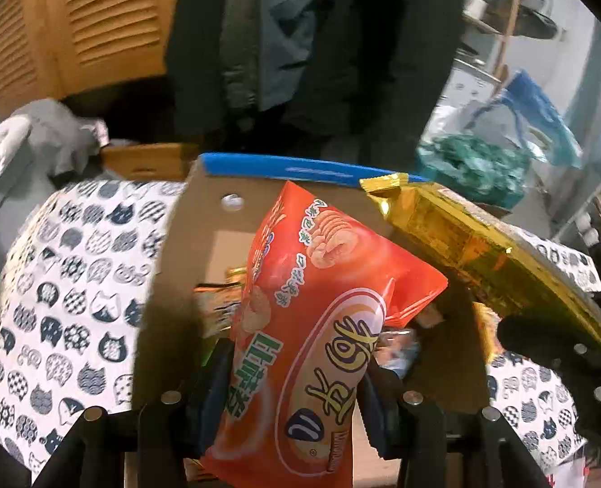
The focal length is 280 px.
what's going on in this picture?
a black gripper is holding a shiny orange snack bag over a cardboard box that sits on a cloth with a cat print.
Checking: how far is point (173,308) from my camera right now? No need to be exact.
18 cm
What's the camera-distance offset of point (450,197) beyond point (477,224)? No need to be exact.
3 cm
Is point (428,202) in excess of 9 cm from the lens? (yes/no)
yes
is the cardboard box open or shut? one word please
open
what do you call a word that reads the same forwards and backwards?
a palindrome
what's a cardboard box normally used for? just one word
storage
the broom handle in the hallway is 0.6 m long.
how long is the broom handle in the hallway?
0.6 m
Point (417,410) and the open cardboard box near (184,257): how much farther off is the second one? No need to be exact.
15 cm
